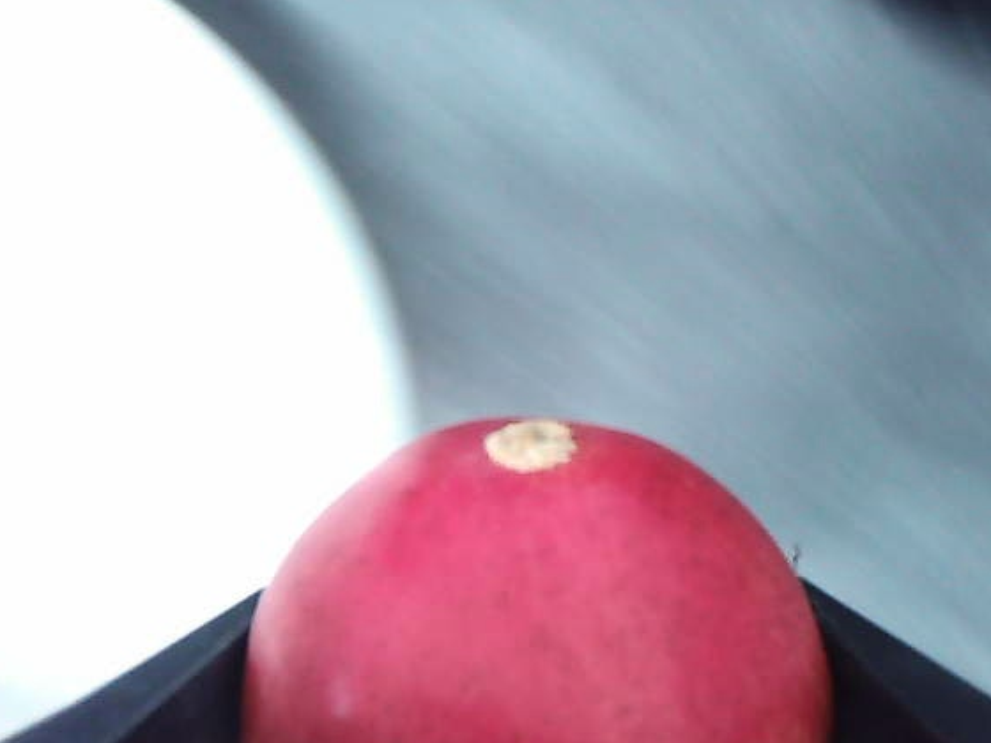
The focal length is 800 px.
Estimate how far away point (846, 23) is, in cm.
15.7
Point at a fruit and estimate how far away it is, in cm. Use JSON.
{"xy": [537, 637], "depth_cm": 7.9}
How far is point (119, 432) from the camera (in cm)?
20.1
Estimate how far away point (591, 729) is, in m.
0.075
